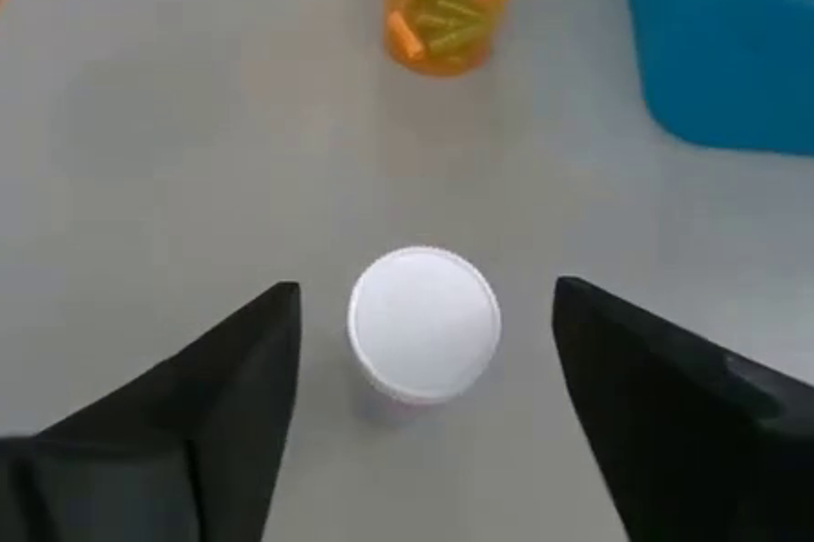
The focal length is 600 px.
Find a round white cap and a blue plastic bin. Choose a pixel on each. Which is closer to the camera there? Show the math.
Round white cap: at (426, 323), depth ≈ 9.7 cm
Blue plastic bin: at (798, 41), depth ≈ 13.4 cm
Compare the depths: 9.7 < 13.4
Closer to the camera: round white cap
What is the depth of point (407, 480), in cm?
14.0
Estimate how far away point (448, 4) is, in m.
0.167
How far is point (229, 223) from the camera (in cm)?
16.6
